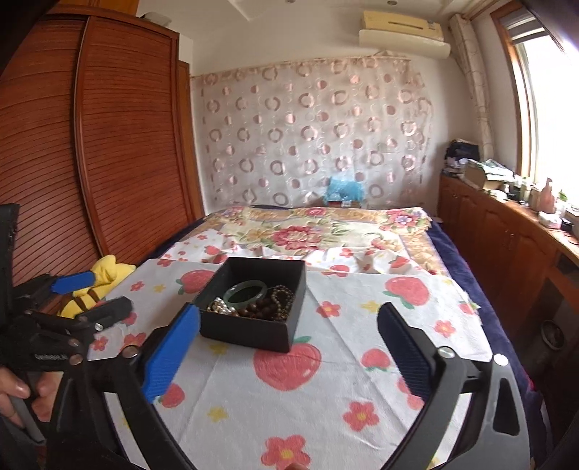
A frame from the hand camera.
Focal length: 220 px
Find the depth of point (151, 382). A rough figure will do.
6 cm
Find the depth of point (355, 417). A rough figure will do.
16 cm
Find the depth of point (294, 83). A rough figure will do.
167 cm
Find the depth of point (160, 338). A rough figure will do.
7 cm
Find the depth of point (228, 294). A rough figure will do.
34 cm
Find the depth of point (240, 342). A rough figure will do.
25 cm
